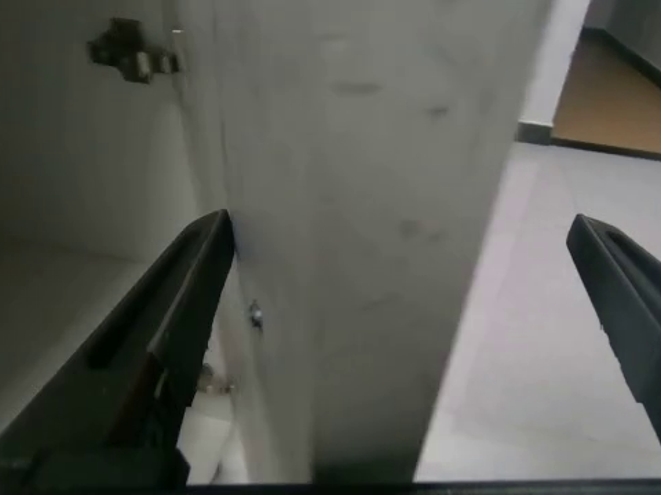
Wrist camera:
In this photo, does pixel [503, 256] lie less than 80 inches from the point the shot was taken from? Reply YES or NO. YES
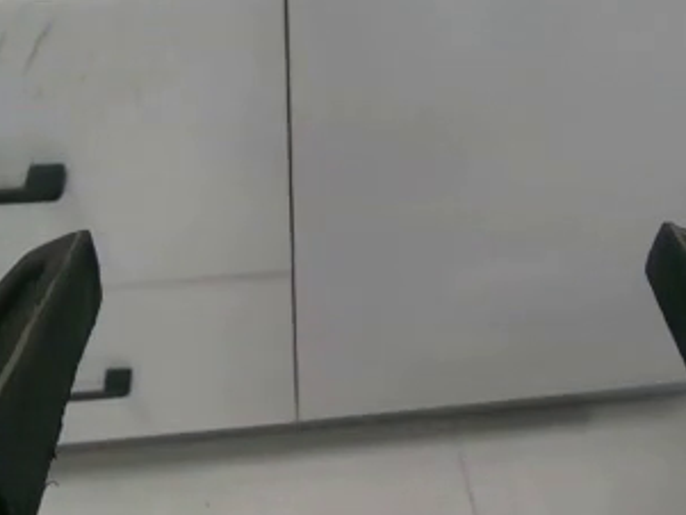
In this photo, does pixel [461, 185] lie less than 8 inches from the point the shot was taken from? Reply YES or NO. NO
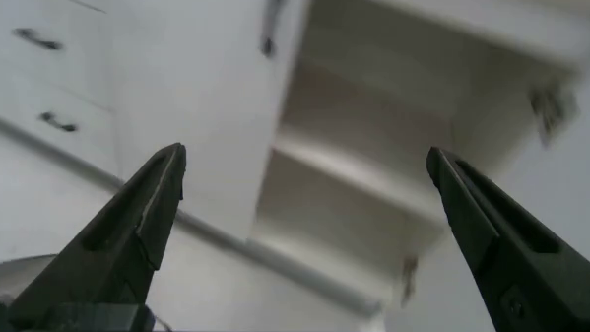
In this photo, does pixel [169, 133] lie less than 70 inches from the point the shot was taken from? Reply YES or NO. YES
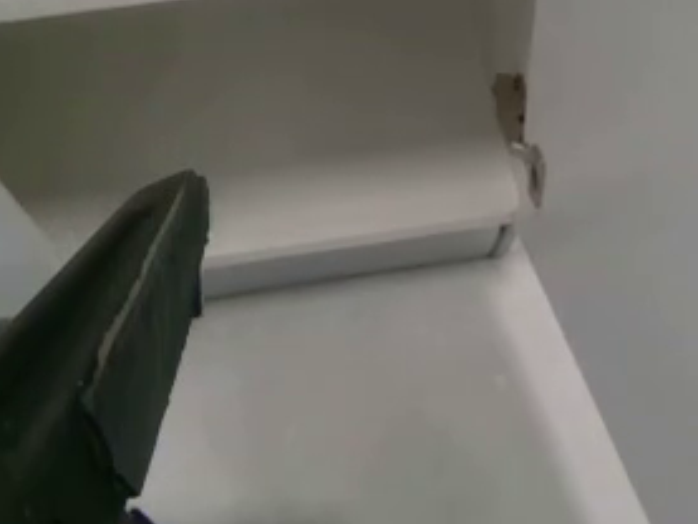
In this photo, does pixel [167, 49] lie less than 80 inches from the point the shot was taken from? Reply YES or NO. YES
